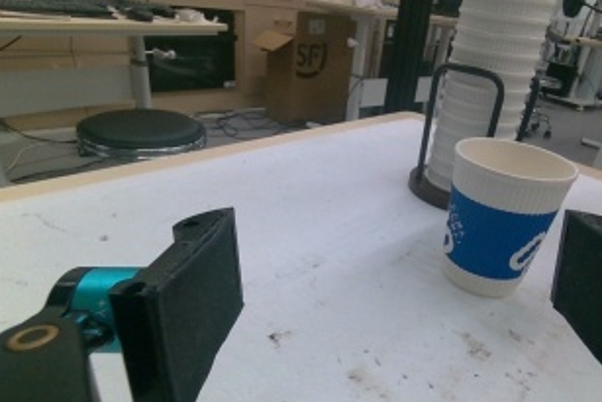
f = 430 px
**Question:** From what you can see, is the cup narrow enough to fit between fingers opened to 11 cm? Return a boolean.
**Answer:** true

**Question:** is the cup left or right of the cardboard box near (x=310, y=55) in this picture?
**Answer:** right

**Question:** For the cup to reach the cardboard box near (x=310, y=55), which depth direction relative to the camera is needed: farther or closer?
**Answer:** farther

**Question:** Assuming the cardboard box near (x=310, y=55) stays put, should the cup be carried down or up in the picture to reach it?
**Answer:** up

